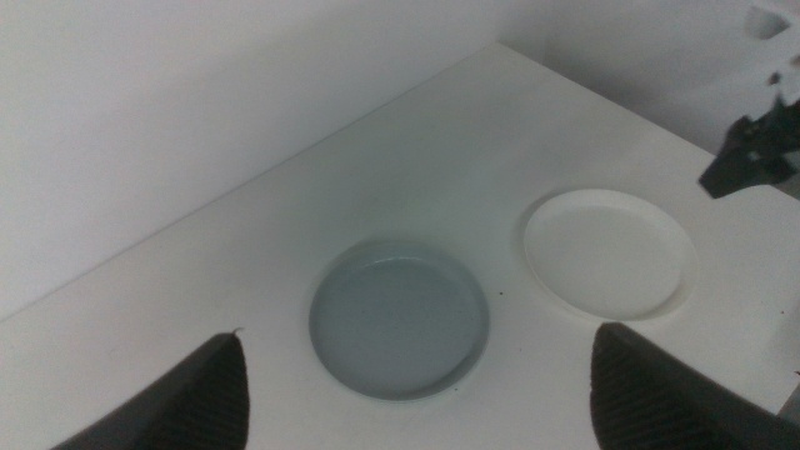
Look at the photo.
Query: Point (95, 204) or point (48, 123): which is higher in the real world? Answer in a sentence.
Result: Point (48, 123) is higher.
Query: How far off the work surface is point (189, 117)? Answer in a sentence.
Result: Its height is 13 cm.
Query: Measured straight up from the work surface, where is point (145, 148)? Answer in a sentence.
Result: It's 12 cm up.
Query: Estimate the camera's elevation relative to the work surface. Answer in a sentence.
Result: It's 52 cm up.
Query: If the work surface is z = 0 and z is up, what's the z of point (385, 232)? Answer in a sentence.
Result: Its height is 0 cm.
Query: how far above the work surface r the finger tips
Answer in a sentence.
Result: I'd estimate 41 cm.
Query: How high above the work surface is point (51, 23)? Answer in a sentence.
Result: Its height is 28 cm.
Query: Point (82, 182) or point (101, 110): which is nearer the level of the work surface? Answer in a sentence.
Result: Point (82, 182) is lower.
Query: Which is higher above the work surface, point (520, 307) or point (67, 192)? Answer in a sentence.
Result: Point (67, 192) is higher.
